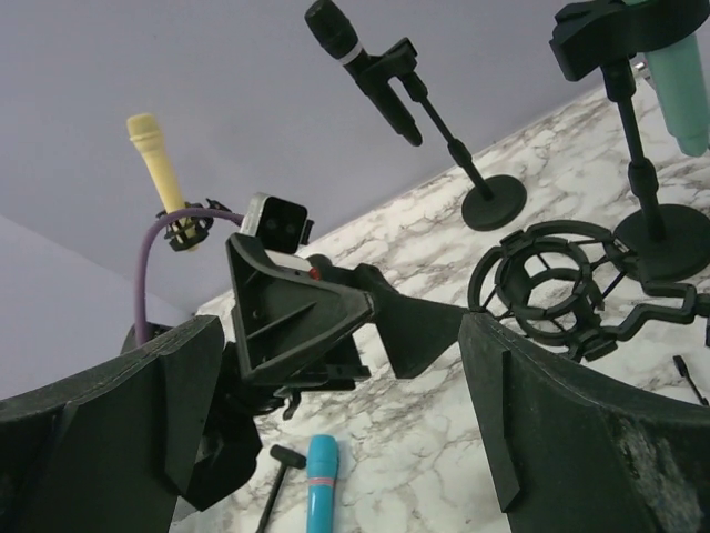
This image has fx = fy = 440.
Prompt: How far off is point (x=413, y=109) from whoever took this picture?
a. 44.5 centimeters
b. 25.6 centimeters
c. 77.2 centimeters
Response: c

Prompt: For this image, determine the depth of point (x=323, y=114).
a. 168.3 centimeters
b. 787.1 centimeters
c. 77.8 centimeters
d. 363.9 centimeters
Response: c

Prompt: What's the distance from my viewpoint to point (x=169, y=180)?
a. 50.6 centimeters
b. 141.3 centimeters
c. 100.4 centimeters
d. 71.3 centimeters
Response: d

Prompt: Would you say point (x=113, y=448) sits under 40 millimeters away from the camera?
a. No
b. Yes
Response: a

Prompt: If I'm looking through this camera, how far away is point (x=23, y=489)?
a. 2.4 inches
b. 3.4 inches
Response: a

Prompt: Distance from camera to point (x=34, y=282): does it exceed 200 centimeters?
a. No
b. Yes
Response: a

